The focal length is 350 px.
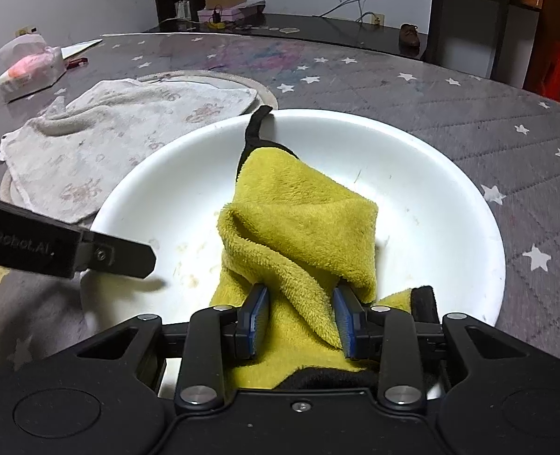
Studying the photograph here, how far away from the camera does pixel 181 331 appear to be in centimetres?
9.4

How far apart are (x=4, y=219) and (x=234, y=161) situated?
18.2 cm

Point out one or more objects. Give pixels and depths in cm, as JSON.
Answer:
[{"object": "grey tablecloth", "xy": [558, 159], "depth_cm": 27.5}, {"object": "white bowl", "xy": [432, 196], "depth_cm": 20.7}, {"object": "yellow cloth", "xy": [301, 219], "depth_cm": 15.3}]

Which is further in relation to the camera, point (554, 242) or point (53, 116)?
point (53, 116)

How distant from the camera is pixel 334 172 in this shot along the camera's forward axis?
0.255 metres

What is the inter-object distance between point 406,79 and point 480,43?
182.2cm

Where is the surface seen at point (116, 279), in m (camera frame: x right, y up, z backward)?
(-0.090, -0.029, -0.175)

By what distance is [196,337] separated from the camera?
0.080m

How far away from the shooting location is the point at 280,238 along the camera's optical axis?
5.78 inches

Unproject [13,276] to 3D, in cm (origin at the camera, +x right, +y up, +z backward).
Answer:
(-20.5, -4.1, -20.8)

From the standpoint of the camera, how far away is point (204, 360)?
70 mm

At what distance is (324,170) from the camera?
257 millimetres

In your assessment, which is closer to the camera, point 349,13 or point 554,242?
point 554,242

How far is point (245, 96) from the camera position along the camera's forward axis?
14.87 inches

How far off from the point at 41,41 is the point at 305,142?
594 mm

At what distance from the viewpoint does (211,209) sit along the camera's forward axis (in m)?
0.240

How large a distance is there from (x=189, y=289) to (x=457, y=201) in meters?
0.167
